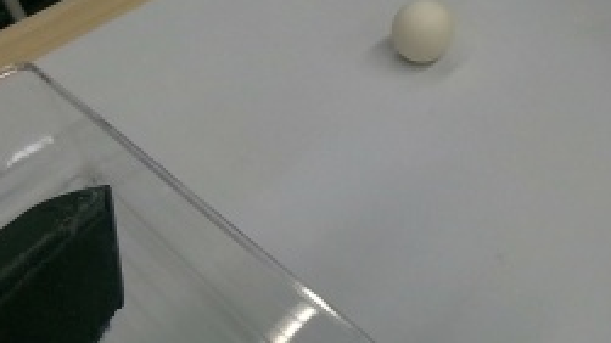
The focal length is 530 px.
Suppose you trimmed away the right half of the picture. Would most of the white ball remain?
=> no
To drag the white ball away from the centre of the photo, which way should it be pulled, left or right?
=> right
